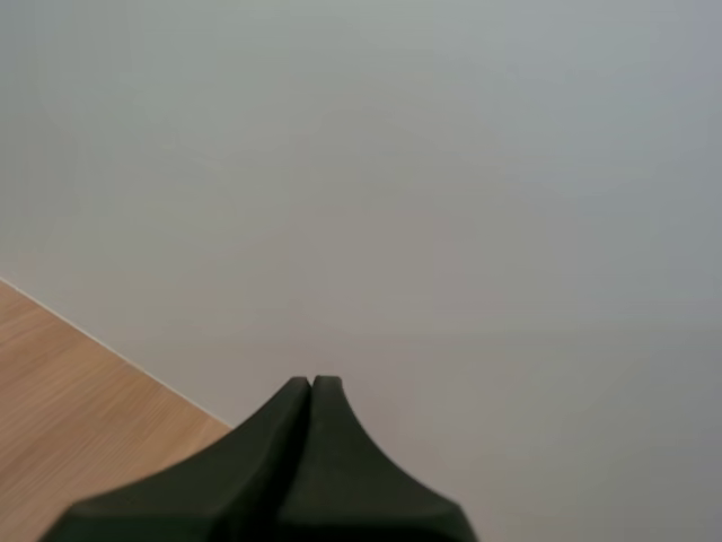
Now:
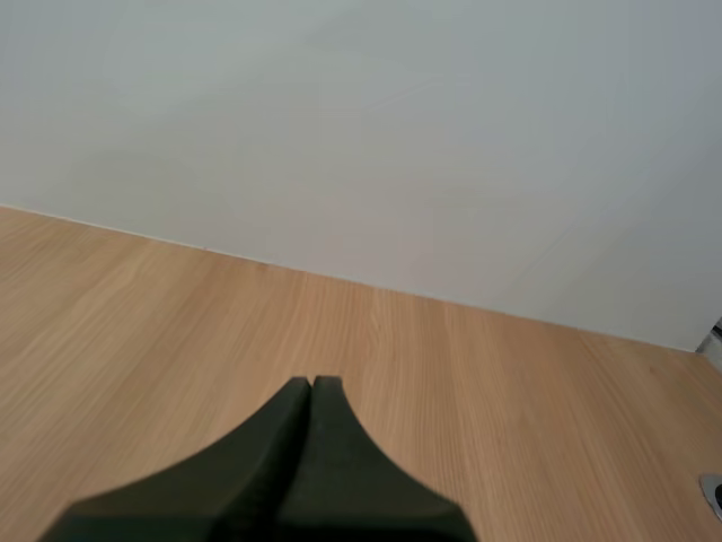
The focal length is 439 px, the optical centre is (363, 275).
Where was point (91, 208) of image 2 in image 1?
[170, 376]
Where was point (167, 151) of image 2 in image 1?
[241, 368]
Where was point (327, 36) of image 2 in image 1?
[409, 351]
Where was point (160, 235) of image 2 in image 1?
[221, 417]
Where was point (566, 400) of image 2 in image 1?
out of view
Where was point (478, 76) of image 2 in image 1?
[561, 437]
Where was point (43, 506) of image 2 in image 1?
out of view
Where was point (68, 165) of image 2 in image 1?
[159, 343]
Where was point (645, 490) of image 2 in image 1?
out of view
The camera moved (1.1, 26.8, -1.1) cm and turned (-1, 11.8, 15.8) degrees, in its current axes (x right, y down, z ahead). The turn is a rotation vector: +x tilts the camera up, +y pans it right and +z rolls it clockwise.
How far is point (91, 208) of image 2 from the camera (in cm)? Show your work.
In image 1: (170, 376)
Lens distortion: small
With the camera's turn undone = (170, 376) rotated by (1, -11.8, -15.8) degrees = (92, 446)
Parallax in y = 446 − 208 = 238 px
Pixels from centre = 446 − 275 = 171 px
Depth = (focal length × move down − pixels from centre × move ahead) ÷ parallax = (439 × 26.8 − 171 × (-1.1)) ÷ 238 = (11765.2 − (-188.1)) ÷ 238 = 11953.3 ÷ 238 = 50.2 cm
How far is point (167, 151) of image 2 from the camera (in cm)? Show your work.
In image 1: (241, 368)
Lens distortion: small
With the camera's turn undone = (241, 368) rotated by (1, -11.8, -15.8) degrees = (171, 412)
Parallax in y = 412 − 151 = 261 px
Pixels from centre = 412 − 275 = 137 px
Depth = (focal length × move down − pixels from centre × move ahead) ÷ parallax = (439 × 26.8 − 137 × (-1.1)) ÷ 261 = (11765.2 − (-150.7)) ÷ 261 = 11915.9 ÷ 261 = 45.7 cm
